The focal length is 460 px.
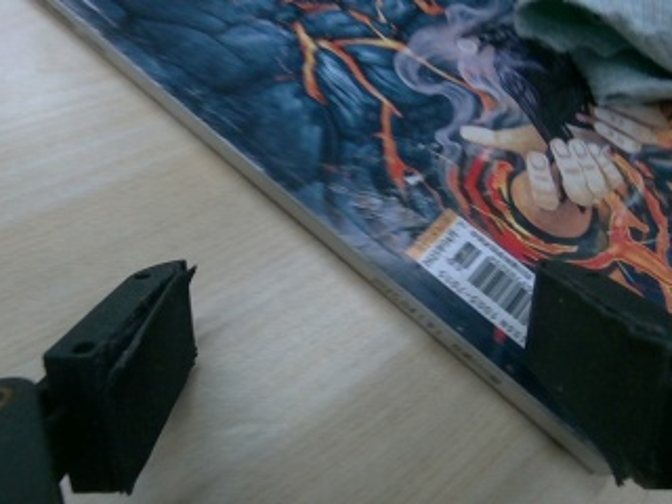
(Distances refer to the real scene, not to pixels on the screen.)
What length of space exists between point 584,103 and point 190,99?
0.435 ft

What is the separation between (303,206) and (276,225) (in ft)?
0.03

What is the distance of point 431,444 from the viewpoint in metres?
0.10

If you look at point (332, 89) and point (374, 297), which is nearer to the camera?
point (374, 297)

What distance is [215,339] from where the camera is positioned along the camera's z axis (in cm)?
10.8

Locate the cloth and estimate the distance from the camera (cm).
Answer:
(660, 47), 15.8 cm

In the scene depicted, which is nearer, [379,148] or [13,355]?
[13,355]

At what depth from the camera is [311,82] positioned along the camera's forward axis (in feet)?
0.48

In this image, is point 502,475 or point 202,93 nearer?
point 502,475

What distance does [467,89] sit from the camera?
15.4cm

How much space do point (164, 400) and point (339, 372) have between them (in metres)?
0.04

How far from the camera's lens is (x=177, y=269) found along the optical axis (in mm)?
85

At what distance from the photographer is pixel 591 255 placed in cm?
12.4

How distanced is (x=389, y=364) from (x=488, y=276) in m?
0.04

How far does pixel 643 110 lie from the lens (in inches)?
6.40

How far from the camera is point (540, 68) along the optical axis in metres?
0.17

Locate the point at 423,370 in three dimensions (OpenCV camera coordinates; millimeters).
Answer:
(21, 29, 111)

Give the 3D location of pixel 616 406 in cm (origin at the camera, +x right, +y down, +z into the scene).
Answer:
(4.3, 2.4, 7.0)
